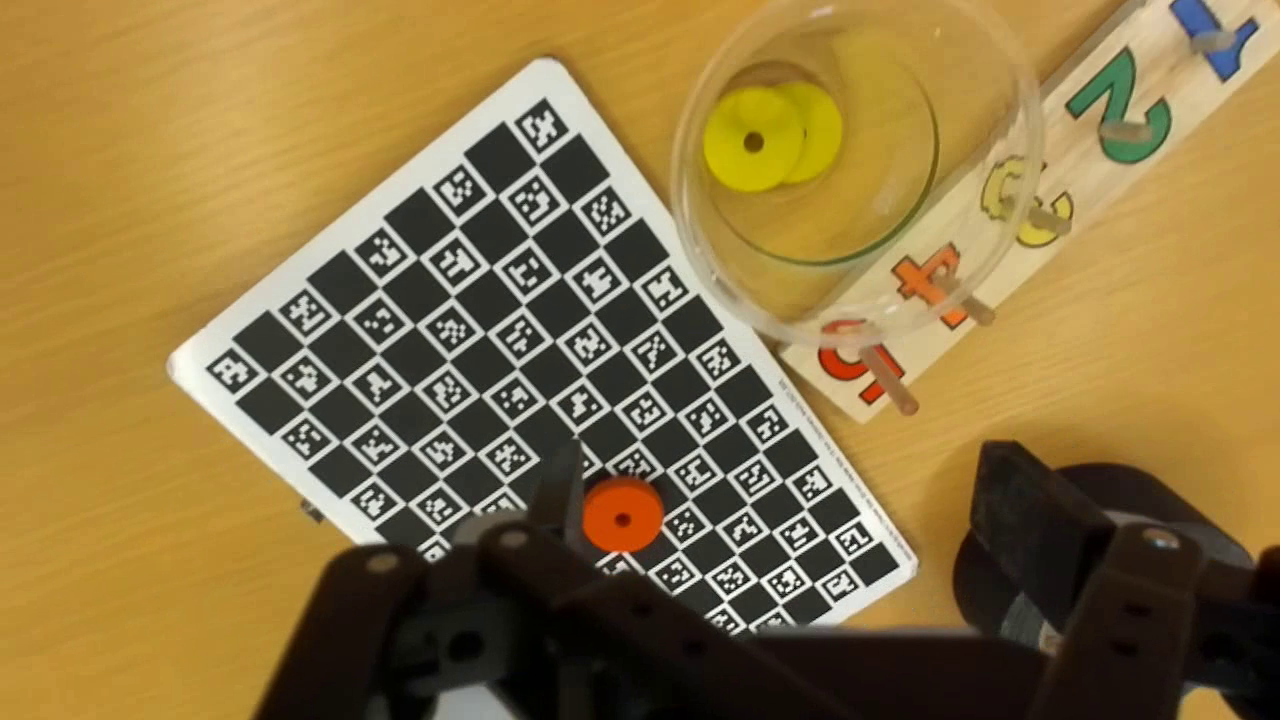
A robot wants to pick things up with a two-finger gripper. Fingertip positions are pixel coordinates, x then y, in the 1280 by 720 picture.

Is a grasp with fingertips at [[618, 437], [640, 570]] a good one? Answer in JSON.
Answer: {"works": true}

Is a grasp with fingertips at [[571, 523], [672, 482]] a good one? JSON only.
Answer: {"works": true}

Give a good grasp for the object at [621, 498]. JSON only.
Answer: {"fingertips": [[575, 505], [682, 511]]}

